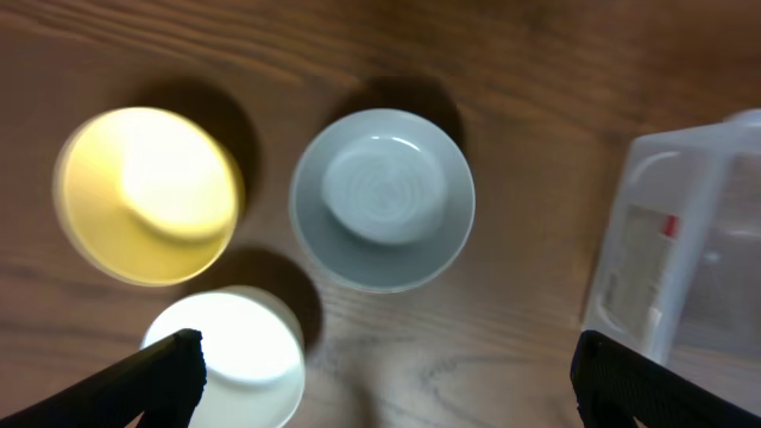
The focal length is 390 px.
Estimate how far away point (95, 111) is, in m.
0.29
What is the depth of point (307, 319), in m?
0.32
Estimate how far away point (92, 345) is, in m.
0.33
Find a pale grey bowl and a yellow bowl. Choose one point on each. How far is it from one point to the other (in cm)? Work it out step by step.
Pale grey bowl: pixel (378, 265), depth ≈ 28.7 cm
Yellow bowl: pixel (149, 188), depth ≈ 30.0 cm
Difference in the image plane ≈ 18.9 cm
Depth difference = 30.0 - 28.7 = 1.3 cm
Distance = √(difference in the image plane² + depth difference²) = √(18.9² + 1.3²) = 18.9 cm
